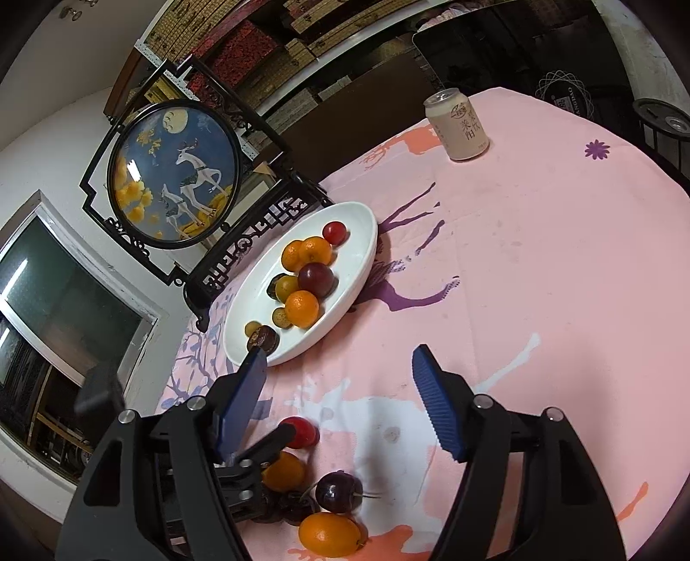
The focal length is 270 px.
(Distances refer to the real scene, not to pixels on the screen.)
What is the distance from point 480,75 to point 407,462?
3.824ft

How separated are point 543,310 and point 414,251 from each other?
5.62 inches

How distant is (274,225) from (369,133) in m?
0.735

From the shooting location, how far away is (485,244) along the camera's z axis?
0.663ft

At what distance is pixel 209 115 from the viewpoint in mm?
378

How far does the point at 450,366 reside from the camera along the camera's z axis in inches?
6.45

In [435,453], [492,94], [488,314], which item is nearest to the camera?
[435,453]

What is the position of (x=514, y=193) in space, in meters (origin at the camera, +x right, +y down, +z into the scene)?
(0.169, -0.087, 0.210)

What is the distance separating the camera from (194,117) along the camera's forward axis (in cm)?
37.0

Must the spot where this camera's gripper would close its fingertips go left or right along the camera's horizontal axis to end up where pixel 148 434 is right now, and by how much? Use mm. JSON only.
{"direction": "left", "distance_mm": 67}

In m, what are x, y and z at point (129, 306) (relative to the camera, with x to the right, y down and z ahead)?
(-1.182, 0.137, 1.123)

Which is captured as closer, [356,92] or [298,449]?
[298,449]

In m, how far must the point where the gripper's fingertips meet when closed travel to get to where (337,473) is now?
0.090

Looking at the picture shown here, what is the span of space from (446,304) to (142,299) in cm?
149.5

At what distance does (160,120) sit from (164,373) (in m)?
1.223

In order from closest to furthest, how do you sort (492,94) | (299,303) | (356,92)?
(299,303) < (492,94) < (356,92)

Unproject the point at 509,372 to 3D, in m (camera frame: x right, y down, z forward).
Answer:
(0.103, 0.056, 0.133)

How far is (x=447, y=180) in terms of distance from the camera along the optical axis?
0.969 feet

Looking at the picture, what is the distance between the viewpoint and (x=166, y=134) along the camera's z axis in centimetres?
36.6

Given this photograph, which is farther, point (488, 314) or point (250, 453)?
point (488, 314)

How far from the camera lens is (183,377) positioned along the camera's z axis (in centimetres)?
45.9

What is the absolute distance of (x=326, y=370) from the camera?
23.4 centimetres

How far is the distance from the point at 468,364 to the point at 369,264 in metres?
0.128

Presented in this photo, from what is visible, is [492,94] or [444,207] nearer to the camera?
[444,207]

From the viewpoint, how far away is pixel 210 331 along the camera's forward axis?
48.5 cm

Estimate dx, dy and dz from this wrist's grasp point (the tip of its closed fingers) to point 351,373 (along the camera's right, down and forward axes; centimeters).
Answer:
(0.7, 4.1, 8.6)

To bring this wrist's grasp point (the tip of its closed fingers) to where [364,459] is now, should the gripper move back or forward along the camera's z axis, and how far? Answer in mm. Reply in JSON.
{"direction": "forward", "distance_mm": 27}
